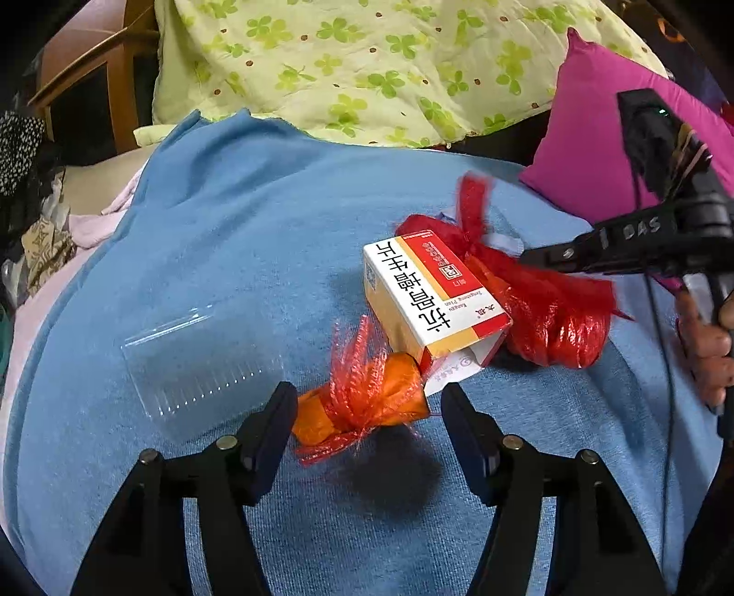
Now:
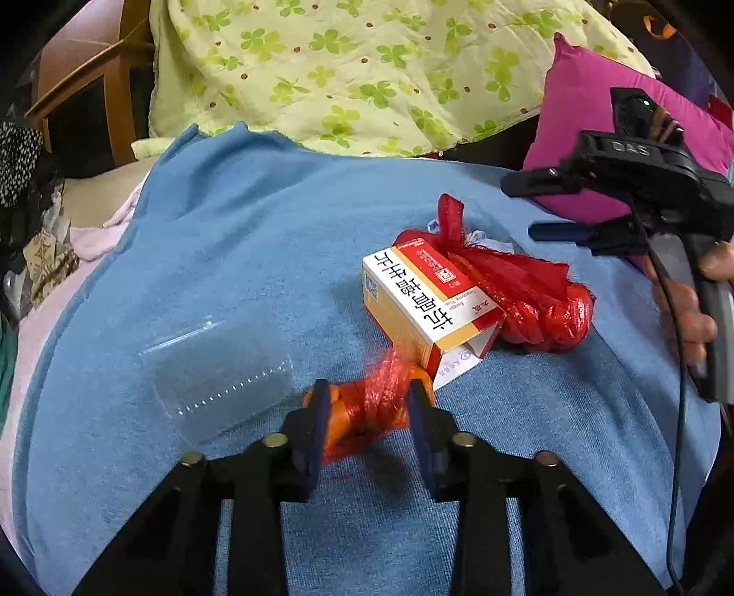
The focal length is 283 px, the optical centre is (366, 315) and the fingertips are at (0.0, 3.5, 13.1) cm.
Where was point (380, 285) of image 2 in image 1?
[379, 277]
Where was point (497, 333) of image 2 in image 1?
[503, 340]
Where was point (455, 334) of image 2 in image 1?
[452, 338]
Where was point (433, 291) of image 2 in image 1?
[434, 288]
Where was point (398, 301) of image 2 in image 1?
[394, 296]
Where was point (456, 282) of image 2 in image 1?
[462, 281]
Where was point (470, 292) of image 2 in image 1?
[476, 293]
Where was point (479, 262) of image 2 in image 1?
[488, 259]
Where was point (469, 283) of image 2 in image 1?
[477, 283]
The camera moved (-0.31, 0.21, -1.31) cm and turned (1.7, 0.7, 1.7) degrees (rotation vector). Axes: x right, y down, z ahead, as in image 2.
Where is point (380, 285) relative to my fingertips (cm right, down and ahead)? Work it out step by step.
Same point in image 1: (379, 277)
Lens distortion: small
Without the rotation = (379, 277) rotated by (-1.7, -0.7, -1.7) degrees = (374, 285)
Shift in x = 374 − 380 = -6 px, too small to triangulate
Estimated depth ≈ 16.3 cm
Right of the camera = (x − centre x) × depth / focal length = (380 − 366) × 16.3 / 283 = 0.8 cm
Down from the camera = (y − centre y) × depth / focal length = (285 − 315) × 16.3 / 283 = -1.7 cm
From the fingertips = (right, down, depth) − fingertips = (0.8, -1.7, 16.3) − (0.0, 3.5, 13.1) = (0.8, -5.2, 3.2) cm
If I closed now, would that point be between the fingertips? no
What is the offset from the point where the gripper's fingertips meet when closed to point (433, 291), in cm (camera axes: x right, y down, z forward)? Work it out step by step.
Same point in image 1: (434, 288)
Lens distortion: small
Without the rotation = (434, 288) rotated by (-1.7, -0.7, -1.7) degrees = (429, 295)
Shift in x = 429 − 433 = -4 px, too small to triangulate
Estimated depth ≈ 15.3 cm
Right of the camera = (x − centre x) × depth / focal length = (433 − 366) × 15.3 / 283 = 3.6 cm
Down from the camera = (y − centre y) × depth / focal length = (291 − 315) × 15.3 / 283 = -1.3 cm
From the fingertips = (right, down, depth) − fingertips = (3.6, -1.3, 15.3) − (0.0, 3.5, 13.1) = (3.6, -4.8, 2.2) cm
If I closed now, would that point be between the fingertips? no
